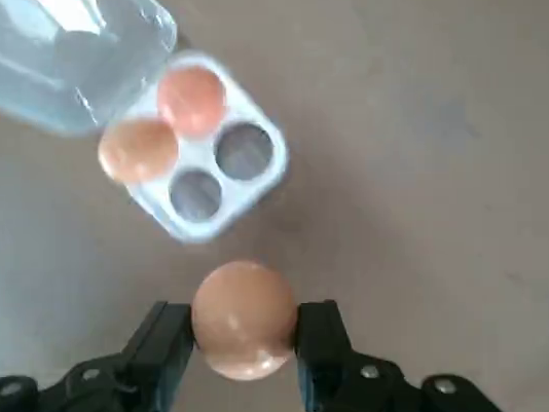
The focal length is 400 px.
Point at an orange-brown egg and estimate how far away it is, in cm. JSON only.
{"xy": [191, 90], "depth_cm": 23.5}
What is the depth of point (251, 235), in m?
0.30
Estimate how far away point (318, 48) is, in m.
0.27
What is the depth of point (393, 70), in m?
0.27
